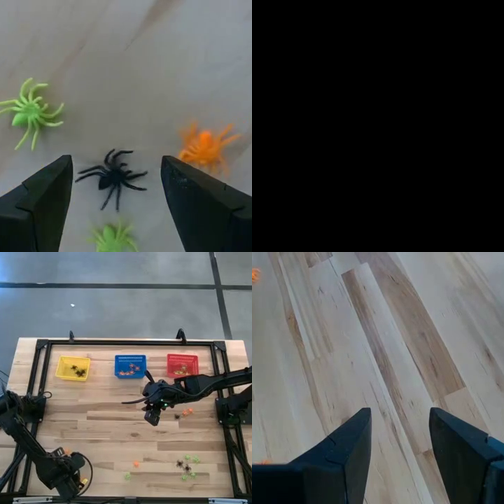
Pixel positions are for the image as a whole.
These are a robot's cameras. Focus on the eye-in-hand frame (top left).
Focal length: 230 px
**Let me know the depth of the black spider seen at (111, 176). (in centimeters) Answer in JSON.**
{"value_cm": 11.7}

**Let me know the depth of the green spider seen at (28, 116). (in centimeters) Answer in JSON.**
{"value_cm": 10.3}

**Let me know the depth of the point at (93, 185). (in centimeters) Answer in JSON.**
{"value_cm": 11.7}

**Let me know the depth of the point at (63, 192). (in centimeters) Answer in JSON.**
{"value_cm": 8.5}

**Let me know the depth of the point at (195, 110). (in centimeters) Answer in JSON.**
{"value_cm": 11.2}

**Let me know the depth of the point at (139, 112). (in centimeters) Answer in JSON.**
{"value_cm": 11.0}

